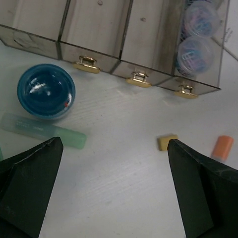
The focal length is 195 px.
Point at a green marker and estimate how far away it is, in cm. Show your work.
Location: (43, 129)
Opposite edges: (1, 119), (85, 142)
Size in the image = sqrt((85 - 1)^2 + (142 - 119)^2) = 87 px
Physical size: about 12.2 cm
Distance from the camera = focal length * physical size / size in the image = 195 * 12.2 / 87 = 27.3 cm
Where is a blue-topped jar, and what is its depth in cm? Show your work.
Location: (46, 90)
Opposite edges: (26, 71), (66, 111)
Size in the image = sqrt((66 - 26)^2 + (111 - 71)^2) = 57 px
Physical size: about 6.4 cm
Distance from the camera = focal length * physical size / size in the image = 195 * 6.4 / 57 = 21.9 cm
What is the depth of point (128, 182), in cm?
31.1
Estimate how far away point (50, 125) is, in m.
0.275
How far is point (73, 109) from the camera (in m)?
0.295
